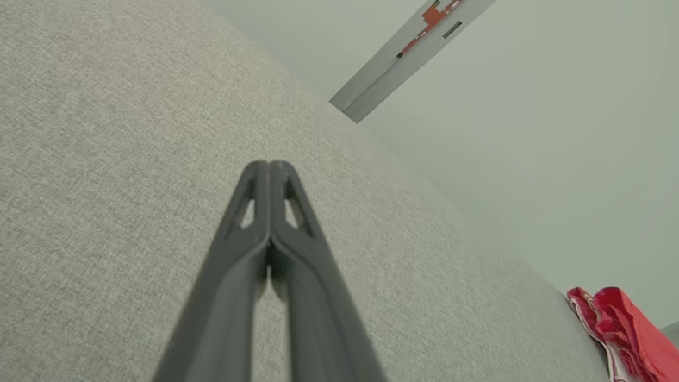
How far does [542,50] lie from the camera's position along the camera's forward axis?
76.8 centimetres

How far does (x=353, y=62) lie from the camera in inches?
30.65

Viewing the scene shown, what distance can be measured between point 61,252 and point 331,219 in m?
0.191

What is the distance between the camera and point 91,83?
0.228 m

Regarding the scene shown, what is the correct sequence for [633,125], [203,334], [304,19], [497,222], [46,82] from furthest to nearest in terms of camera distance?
[497,222], [633,125], [304,19], [46,82], [203,334]

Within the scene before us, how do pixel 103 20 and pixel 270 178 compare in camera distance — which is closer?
pixel 270 178

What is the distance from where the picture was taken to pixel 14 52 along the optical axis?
20.1 cm

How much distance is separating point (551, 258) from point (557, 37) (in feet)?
1.752

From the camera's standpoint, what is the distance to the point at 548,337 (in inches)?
19.01

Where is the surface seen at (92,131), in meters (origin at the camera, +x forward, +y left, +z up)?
(0.210, 0.135, 0.032)

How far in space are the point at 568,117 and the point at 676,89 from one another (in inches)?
6.83

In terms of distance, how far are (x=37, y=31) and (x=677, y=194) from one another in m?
1.131

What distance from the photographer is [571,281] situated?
111.8 cm

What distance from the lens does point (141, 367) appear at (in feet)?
0.558

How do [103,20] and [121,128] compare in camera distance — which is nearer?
[121,128]

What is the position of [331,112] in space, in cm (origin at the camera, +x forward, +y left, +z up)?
(45.4, 0.8, 8.5)

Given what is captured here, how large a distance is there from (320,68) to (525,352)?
0.560 m

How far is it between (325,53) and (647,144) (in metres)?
0.628

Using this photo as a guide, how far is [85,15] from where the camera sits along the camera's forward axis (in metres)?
0.261

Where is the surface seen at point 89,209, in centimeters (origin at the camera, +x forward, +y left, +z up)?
(18.6, 12.0, -1.0)

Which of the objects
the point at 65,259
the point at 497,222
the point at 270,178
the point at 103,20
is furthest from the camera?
the point at 497,222

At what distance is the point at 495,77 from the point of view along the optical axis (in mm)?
797
